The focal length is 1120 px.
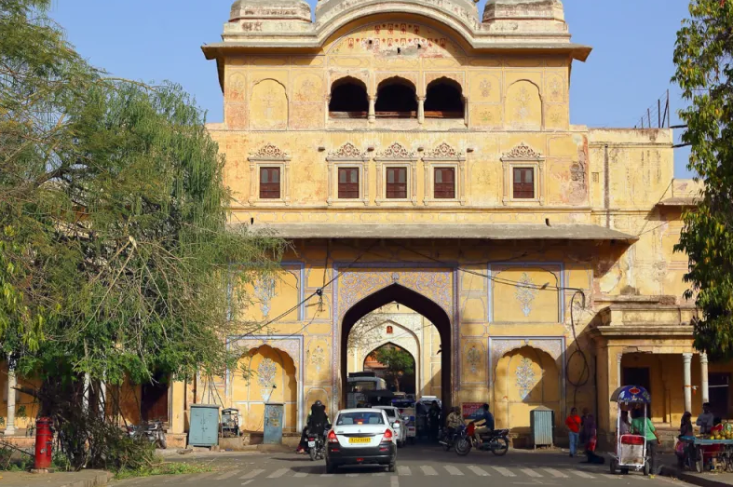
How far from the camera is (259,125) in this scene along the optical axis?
33.4 m

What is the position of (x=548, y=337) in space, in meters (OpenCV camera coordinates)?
(5.30, 2.75, 32.64)

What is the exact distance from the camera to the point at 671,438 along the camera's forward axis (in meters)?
30.6

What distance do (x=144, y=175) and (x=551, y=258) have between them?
53.3ft

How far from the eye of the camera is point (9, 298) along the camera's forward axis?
1396 cm

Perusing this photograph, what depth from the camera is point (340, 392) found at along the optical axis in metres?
33.0

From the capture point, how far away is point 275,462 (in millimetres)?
26051

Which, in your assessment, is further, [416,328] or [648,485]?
[416,328]

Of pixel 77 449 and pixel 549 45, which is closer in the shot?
pixel 77 449

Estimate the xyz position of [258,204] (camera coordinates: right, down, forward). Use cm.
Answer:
(-318, -115, 3312)

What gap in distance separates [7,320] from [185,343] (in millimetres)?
6328

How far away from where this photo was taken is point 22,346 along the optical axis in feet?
65.8

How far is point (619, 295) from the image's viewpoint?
109 feet

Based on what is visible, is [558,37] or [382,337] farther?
[382,337]

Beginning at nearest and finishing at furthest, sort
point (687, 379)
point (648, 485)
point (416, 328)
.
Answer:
point (648, 485), point (687, 379), point (416, 328)

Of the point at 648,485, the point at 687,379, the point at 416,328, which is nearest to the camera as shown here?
the point at 648,485

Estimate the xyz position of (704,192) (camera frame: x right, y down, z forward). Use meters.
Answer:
(5.98, -0.91, 19.68)

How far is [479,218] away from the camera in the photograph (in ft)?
108

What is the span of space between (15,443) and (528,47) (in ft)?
60.8

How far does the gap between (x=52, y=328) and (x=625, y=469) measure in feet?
37.7

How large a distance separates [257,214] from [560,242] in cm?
892

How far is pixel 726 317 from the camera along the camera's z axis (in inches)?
757

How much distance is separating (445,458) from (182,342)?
30.0 feet
